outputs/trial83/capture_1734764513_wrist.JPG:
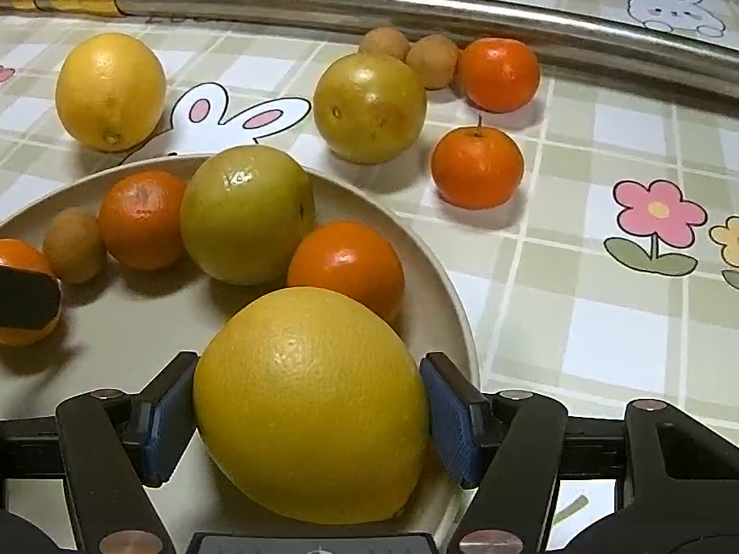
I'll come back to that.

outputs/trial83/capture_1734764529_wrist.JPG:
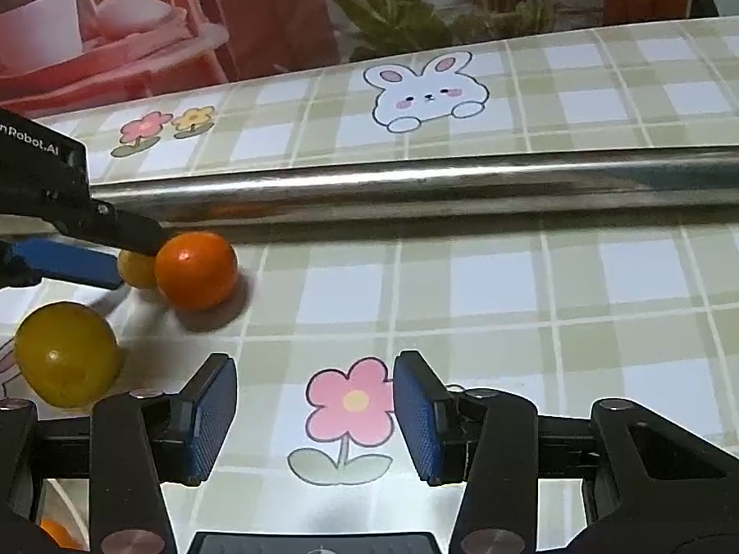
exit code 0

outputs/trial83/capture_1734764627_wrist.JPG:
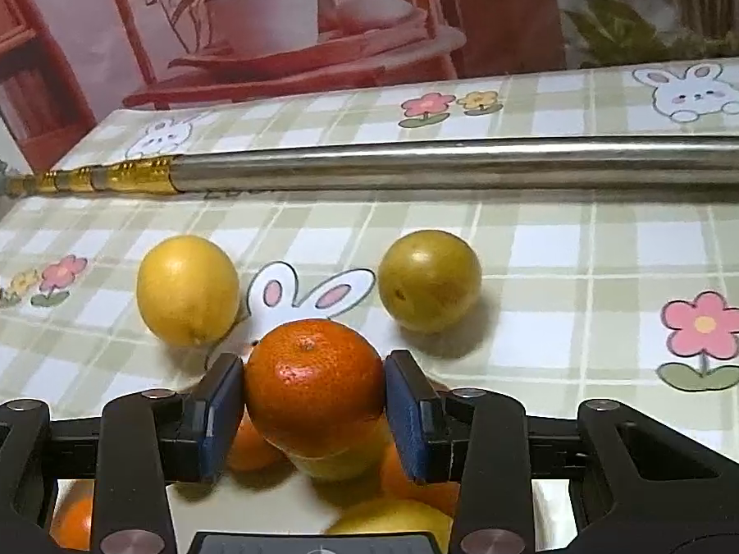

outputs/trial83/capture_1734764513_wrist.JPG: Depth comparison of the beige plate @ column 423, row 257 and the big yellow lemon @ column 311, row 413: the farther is the beige plate.
